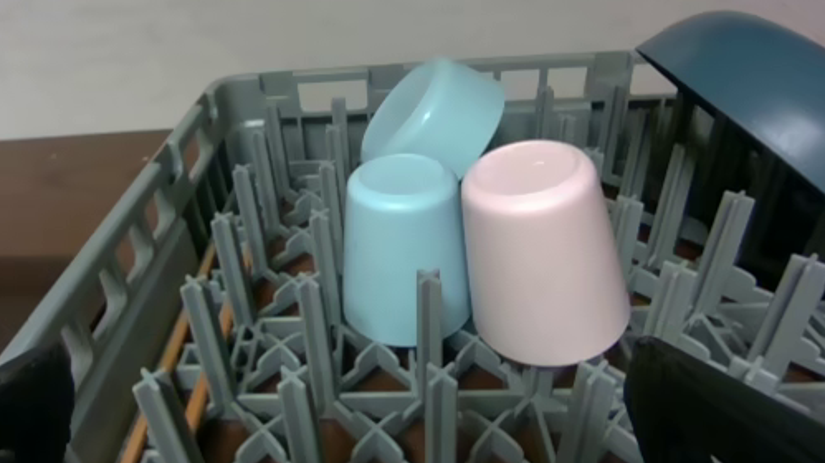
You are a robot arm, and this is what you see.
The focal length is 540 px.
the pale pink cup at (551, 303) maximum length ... 10.1cm
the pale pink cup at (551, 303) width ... 6.3cm
